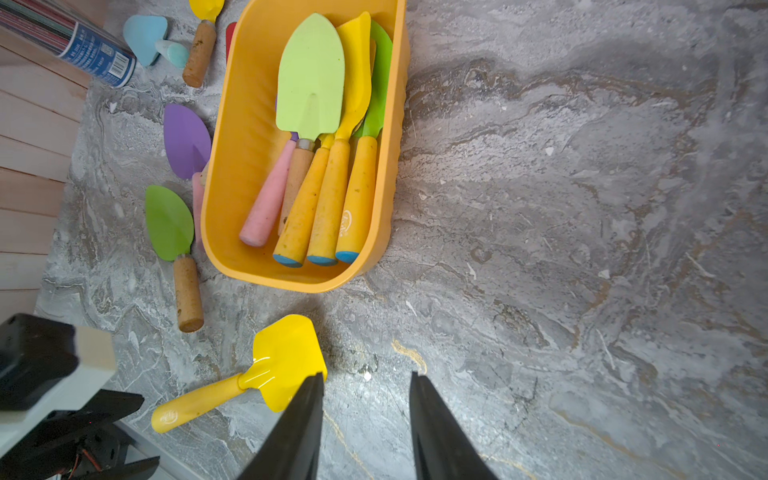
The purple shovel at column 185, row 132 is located 390 mm from the end effector's fingertips.
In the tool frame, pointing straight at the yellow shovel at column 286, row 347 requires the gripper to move down.
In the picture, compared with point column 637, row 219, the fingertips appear lower.
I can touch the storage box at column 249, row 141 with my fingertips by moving 117 mm left, 49 mm up and 207 mm forward.
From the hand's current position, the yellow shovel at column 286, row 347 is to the left.
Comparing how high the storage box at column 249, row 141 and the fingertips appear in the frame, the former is higher.
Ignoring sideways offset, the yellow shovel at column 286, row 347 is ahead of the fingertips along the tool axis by 118 mm.
